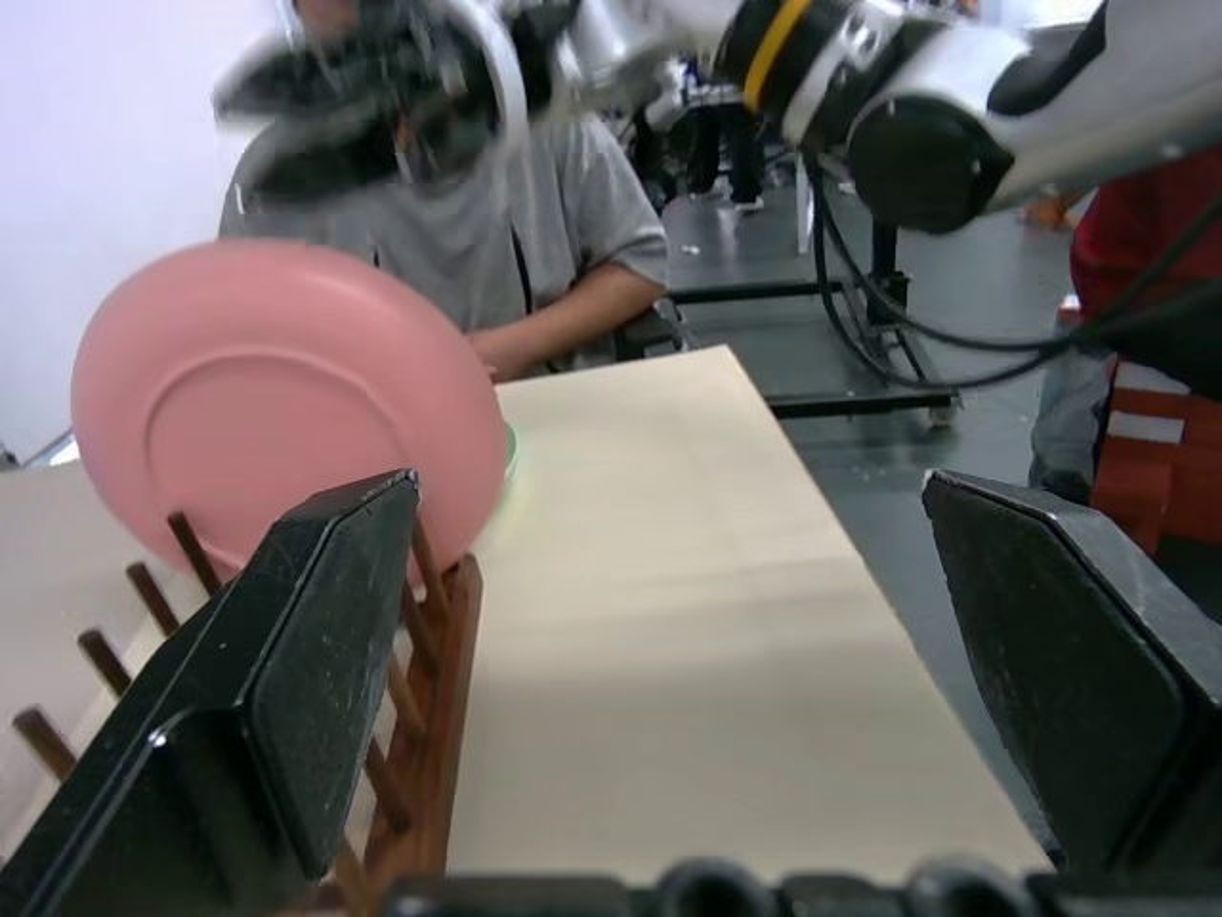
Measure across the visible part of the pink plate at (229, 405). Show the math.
Physical size ~ 19.3 cm
Edges: (73, 410), (494, 398)
Size in pixels = sqrt((494 - 73)**2 + (410 - 398)**2) = 421 px
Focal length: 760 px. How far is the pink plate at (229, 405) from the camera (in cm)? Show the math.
Depth = focal length * physical size / size in pixels = 760 * 19.3 / 421 = 34.8 cm
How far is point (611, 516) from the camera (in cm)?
46.1
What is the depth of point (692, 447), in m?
0.52
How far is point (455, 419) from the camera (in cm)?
34.9
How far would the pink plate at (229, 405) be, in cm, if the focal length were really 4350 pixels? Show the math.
Depth = focal length * physical size / size in pixels = 4350 * 19.3 / 421 = 199.4 cm
